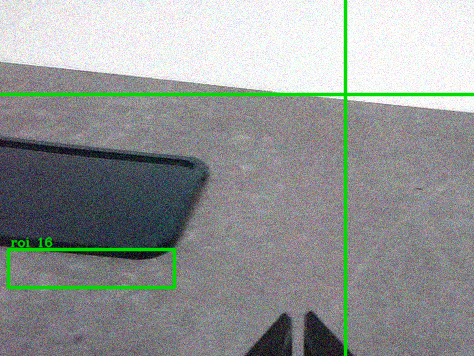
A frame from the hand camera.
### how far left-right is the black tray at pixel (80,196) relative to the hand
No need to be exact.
Left by 7 in

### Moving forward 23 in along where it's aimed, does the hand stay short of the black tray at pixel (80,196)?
Nope

